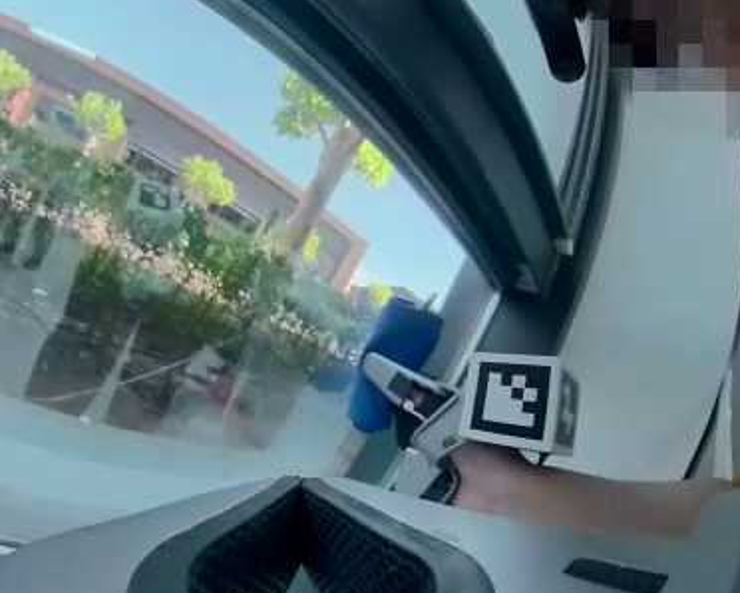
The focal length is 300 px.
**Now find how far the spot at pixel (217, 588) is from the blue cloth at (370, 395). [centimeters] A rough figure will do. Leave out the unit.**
27

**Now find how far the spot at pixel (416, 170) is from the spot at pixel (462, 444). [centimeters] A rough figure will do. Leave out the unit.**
28

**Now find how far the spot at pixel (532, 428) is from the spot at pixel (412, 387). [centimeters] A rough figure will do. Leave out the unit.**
11

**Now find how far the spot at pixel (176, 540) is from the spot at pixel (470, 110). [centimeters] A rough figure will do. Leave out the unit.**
34

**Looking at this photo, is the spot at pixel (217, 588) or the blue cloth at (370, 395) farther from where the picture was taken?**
blue cloth at (370, 395)

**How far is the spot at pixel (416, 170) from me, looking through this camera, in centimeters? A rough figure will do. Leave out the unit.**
33

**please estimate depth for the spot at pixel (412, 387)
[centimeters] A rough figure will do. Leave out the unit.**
27

